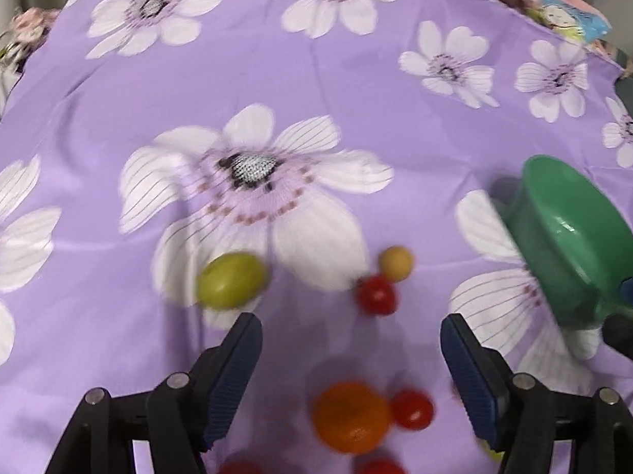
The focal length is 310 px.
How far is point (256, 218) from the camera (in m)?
0.23
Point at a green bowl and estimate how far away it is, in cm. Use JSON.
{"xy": [573, 239], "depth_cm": 34.7}
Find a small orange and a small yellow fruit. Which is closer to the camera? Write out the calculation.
Small orange: at (352, 417), depth ≈ 14.0 cm
Small yellow fruit: at (395, 260), depth ≈ 23.2 cm
Depths: 14.0 < 23.2
Closer to the camera: small orange
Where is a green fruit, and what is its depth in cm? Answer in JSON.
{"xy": [233, 278], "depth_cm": 17.4}
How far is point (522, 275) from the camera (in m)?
0.24
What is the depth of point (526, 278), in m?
0.24
